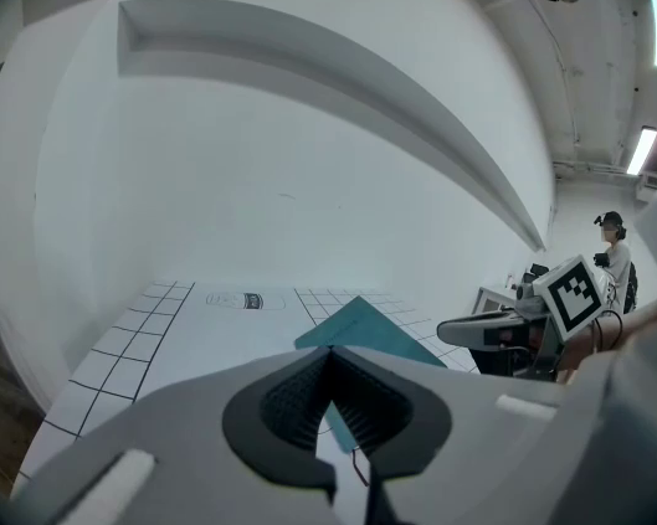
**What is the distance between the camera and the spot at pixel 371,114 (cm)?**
About 53.3 cm.

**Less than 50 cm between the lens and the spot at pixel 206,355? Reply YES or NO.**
YES.

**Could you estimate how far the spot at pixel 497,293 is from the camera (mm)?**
About 1138 mm.

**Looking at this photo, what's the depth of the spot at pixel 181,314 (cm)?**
About 32.7 cm.

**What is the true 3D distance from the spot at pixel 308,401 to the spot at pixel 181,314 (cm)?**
About 38.8 cm.

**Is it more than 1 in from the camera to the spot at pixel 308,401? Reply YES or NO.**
YES.

